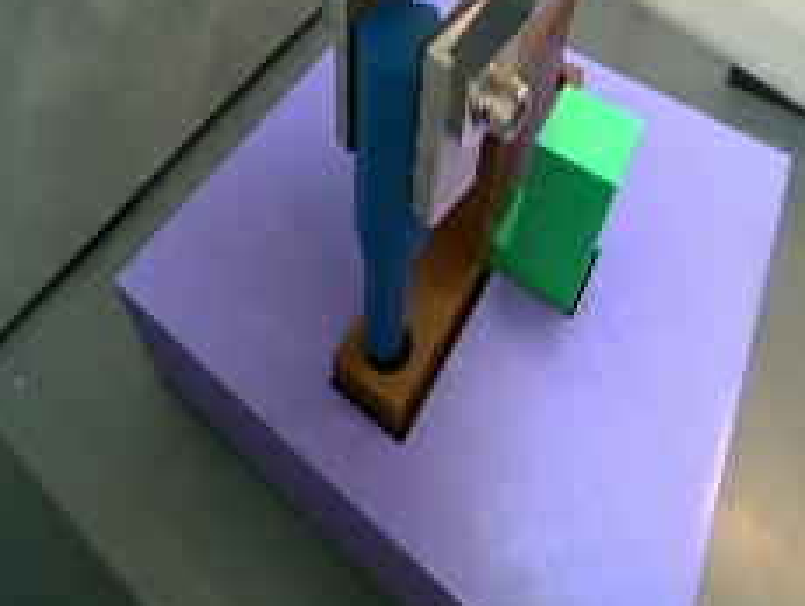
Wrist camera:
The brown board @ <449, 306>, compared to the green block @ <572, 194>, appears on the left side in the image.
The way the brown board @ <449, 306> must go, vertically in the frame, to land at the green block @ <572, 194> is up.
